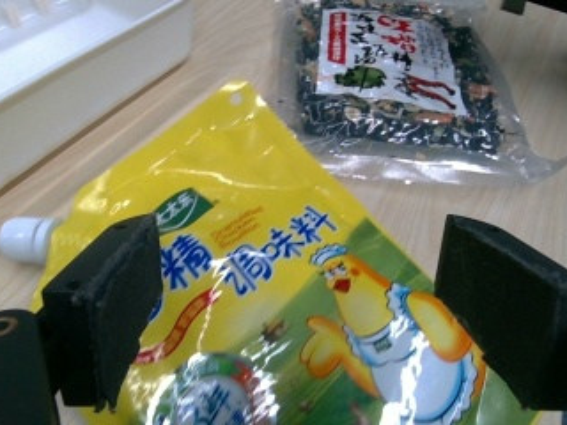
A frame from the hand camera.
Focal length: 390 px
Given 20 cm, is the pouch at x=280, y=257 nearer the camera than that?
Yes

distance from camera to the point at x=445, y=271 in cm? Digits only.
8.6

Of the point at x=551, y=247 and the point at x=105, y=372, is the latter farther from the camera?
No

